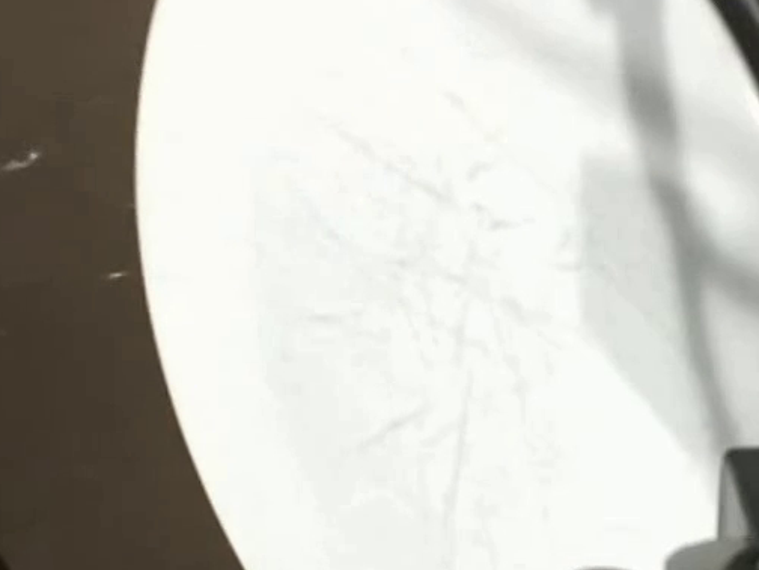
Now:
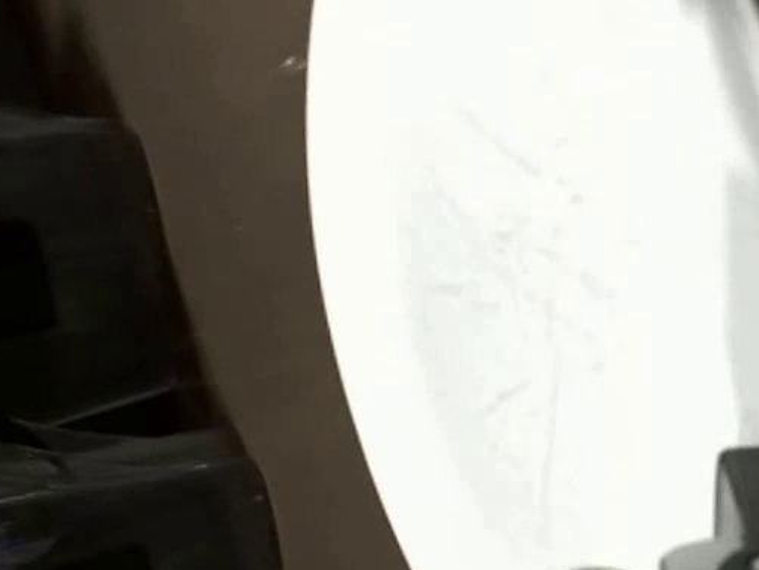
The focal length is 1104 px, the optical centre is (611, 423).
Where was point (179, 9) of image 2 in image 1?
out of view
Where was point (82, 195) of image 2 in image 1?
out of view
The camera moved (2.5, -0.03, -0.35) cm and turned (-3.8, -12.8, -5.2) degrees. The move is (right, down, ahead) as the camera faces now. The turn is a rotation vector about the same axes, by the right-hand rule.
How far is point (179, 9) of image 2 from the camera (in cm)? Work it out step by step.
Same point in image 1: out of view, so can't triangulate
Estimated depth ≈ 47.4 cm
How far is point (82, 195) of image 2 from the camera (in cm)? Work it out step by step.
Same point in image 1: out of view, so can't triangulate
Estimated depth ≈ 56.6 cm
